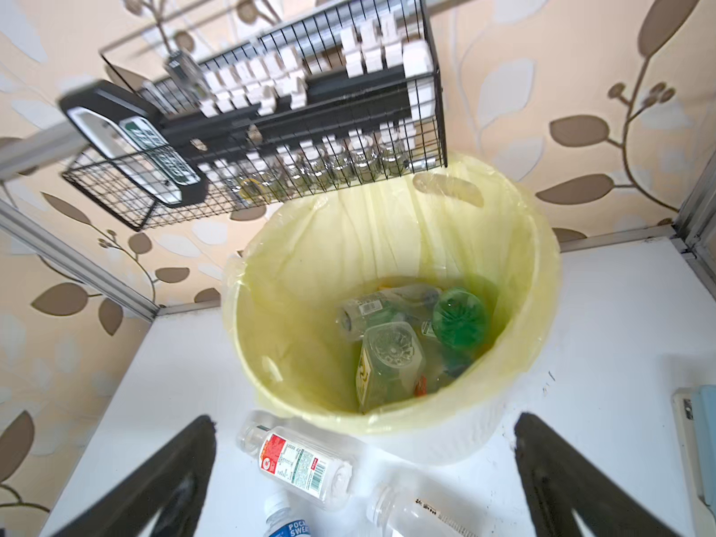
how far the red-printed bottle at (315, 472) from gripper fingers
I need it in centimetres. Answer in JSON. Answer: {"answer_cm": 35.4}
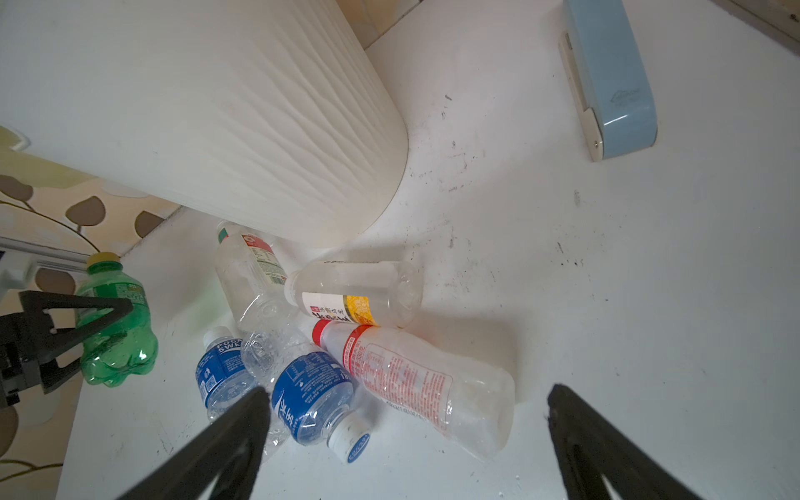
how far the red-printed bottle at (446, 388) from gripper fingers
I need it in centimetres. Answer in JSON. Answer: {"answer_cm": 10.5}
